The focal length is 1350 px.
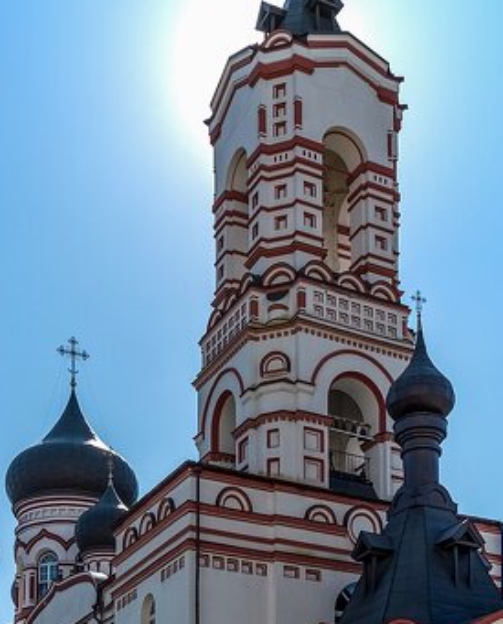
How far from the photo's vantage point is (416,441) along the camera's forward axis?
93.7 feet

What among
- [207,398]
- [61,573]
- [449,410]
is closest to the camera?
[449,410]

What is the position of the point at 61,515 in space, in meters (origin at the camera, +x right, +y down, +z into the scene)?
(-7.21, 7.67, 50.82)

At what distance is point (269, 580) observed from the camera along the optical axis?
2863 centimetres

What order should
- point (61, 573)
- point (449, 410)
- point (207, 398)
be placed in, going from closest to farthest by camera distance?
point (449, 410) < point (207, 398) < point (61, 573)

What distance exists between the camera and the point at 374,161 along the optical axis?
113 ft

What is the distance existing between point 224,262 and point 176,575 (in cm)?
918

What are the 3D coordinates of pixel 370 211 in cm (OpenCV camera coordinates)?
(294, -246, 3399)

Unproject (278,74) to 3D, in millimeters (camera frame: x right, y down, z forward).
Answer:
(676, -5818, 34220)

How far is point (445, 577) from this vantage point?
2651 centimetres

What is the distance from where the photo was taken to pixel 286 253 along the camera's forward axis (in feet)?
107

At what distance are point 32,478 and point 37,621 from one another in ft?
23.3

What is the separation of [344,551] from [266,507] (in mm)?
2117

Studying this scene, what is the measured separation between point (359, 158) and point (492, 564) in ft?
35.0

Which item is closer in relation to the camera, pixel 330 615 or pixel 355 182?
pixel 330 615

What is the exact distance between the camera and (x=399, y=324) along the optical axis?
109 ft

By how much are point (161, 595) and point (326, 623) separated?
4.17 metres

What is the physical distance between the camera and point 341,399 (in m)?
33.0

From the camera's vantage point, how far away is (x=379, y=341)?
32610 millimetres

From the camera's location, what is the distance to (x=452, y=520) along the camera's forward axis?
27.7 metres

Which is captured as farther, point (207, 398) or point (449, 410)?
point (207, 398)

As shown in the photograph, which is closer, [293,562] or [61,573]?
[293,562]

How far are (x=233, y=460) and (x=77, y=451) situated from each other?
19173 mm
